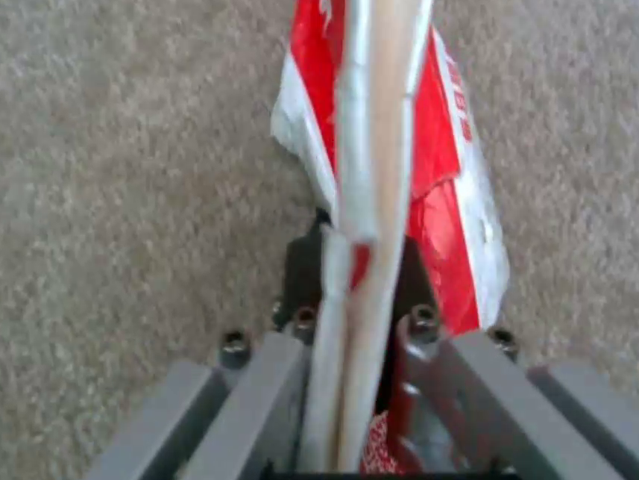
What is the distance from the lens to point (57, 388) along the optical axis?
0.367ft

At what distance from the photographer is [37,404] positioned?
0.363ft

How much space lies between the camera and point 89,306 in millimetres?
117

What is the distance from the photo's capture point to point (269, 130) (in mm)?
137

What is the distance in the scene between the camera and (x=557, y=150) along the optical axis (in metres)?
0.151

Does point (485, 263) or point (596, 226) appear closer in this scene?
point (485, 263)

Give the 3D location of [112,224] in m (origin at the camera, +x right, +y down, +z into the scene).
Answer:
(-0.071, -0.004, 0.122)

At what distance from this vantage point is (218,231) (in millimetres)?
128

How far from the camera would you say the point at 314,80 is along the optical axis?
12.1 cm

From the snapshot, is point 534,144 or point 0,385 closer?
point 0,385

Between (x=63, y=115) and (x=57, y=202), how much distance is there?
24mm

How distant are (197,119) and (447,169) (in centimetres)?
9.0

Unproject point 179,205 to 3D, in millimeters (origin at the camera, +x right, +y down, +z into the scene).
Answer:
(-50, -9, 127)

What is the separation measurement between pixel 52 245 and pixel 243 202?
6.4 cm

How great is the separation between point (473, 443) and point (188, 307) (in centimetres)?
9.1

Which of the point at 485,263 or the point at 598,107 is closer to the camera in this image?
the point at 485,263

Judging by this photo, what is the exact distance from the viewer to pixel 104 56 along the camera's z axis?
13.1cm

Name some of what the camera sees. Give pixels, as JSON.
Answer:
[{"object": "carton", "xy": [385, 162]}]
